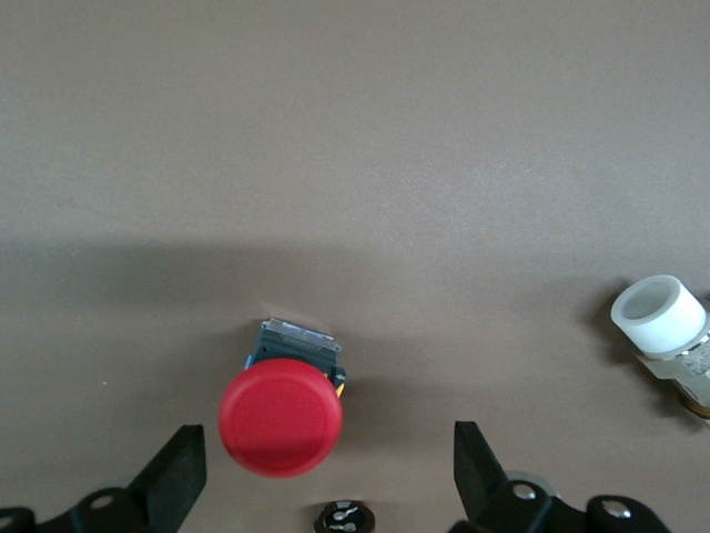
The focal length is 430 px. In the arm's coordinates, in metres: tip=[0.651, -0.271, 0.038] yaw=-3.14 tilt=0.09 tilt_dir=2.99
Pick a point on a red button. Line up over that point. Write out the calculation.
Red button: at (280, 416)
Where the gripper would land: (329, 389)
Gap right in the image ≈ -0.016 m
Gap up in the image ≈ 0.021 m, after correcting for the viewing angle (in raw pixels, the point is below the landing spot)
Image right, in the arm's axes = (cos(yaw), sin(yaw)) = (cos(-3.14), sin(-3.14)) = (-1.000, -0.002)
Image up, in the arm's axes = (-sin(yaw), cos(yaw)) = (0.002, -1.000)
Move = gap right × image right + gap up × image up = -0.016 × (-1.000, -0.002) + 0.021 × (0.002, -1.000) = (0.016, -0.021) m
Target = tip + move = (0.651, -0.271) + (0.016, -0.021) = (0.667, -0.292) m
Distance to move = √(0.016² + (-0.021)²) = 0.026 m
Lined up before the move (within 0.02 m)? 0.026 ≥ 0.02, so no
